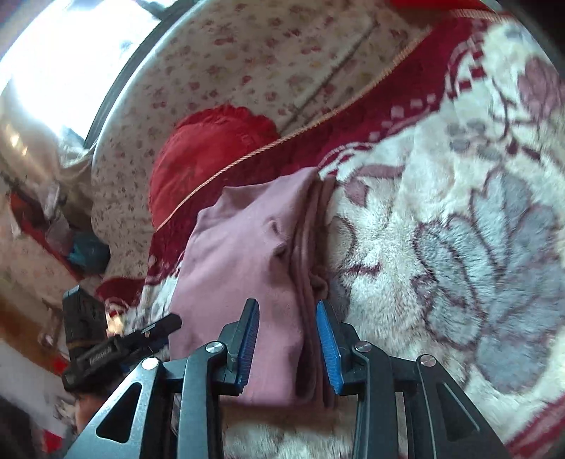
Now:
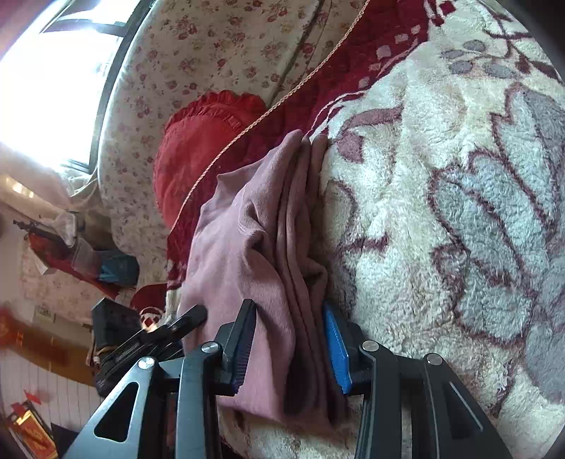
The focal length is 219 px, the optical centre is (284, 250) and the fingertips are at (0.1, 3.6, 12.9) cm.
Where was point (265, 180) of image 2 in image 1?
[289, 203]
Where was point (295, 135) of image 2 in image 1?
[313, 170]
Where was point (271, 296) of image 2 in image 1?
[282, 300]
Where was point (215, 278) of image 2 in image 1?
[216, 280]
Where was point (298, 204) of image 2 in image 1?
[310, 229]
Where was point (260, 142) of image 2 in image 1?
[269, 166]
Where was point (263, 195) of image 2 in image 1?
[287, 216]
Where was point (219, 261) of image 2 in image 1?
[223, 265]
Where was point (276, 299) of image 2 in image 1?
[287, 303]
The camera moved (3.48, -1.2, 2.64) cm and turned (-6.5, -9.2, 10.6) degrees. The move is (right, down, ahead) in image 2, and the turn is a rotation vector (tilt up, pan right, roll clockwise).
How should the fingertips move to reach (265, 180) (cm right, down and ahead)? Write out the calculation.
In image 1: (289, 203)
Lens distortion: small
Without the rotation = (289, 203) rotated by (6.5, 9.2, -10.6) degrees = (314, 172)
Disparity in x = 314 - 265 = 49 px
Pixels from centre = 314 - 284 = 30 px
Depth = (focal length * move right - pixels from centre * move ahead) / disparity = (219 * 3.48 - 30 * 2.64) / 49 = (762.12 - 79.2) / 49 = 682.92 / 49 = 13.9 cm
Right of the camera ~ -1.3 cm
Down from the camera ~ -4.6 cm
From the fingertips = (right, down, depth) - fingertips = (-1.3, -4.6, 13.9) - (0.1, 3.6, 12.9) = (-1.4, -8.2, 1.0) cm
Would the fingertips close on that exact spot? no
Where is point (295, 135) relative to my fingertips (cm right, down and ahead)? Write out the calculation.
In image 1: (313, 170)
Lens distortion: noticeable, but triangulation still works here
Without the rotation = (313, 170) rotated by (6.5, 9.2, -10.6) degrees = (333, 130)
Disparity in x = 333 - 295 = 38 px
Pixels from centre = 333 - 284 = 49 px
Depth = (focal length * move right - pixels from centre * move ahead) / disparity = (219 * 3.48 - 49 * 2.64) / 38 = (762.12 - 129.36) / 38 = 632.76 / 38 = 16.7 cm
Right of the camera ~ 0.9 cm
Down from the camera ~ -9.8 cm
From the fingertips = (right, down, depth) - fingertips = (0.9, -9.8, 16.7) - (0.1, 3.6, 12.9) = (0.8, -13.4, 3.8) cm
Would the fingertips close on that exact spot? no
